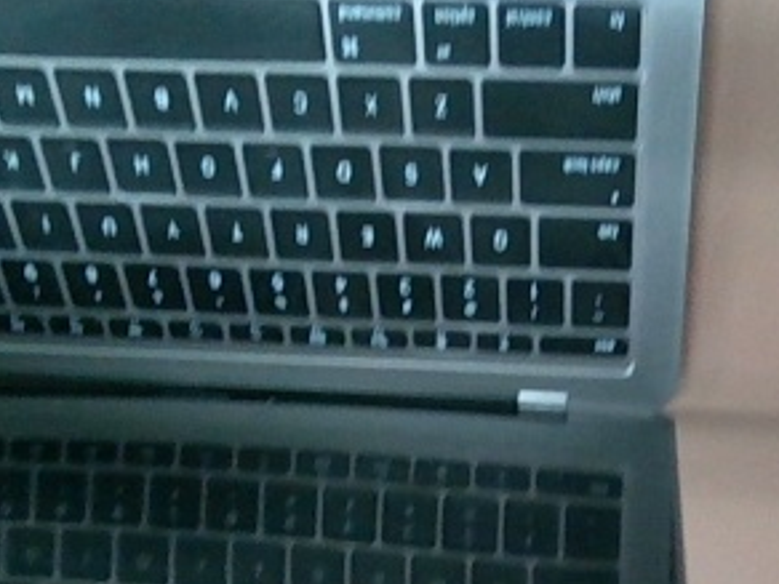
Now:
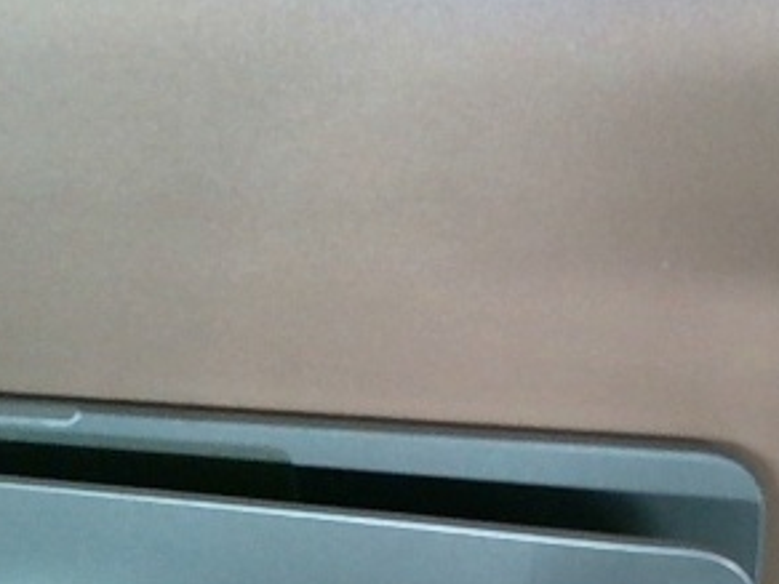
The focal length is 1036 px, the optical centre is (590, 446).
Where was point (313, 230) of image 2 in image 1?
out of view
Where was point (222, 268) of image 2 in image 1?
out of view
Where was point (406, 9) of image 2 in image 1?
out of view
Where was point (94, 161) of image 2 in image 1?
out of view
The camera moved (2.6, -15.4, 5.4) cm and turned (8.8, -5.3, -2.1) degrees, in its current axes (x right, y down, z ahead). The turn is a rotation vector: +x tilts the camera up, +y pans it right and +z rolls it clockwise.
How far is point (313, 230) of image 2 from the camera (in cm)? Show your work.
Same point in image 1: out of view, so can't triangulate
Estimated depth ≈ 17.3 cm
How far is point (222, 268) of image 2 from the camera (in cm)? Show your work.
Same point in image 1: out of view, so can't triangulate
Estimated depth ≈ 17.9 cm
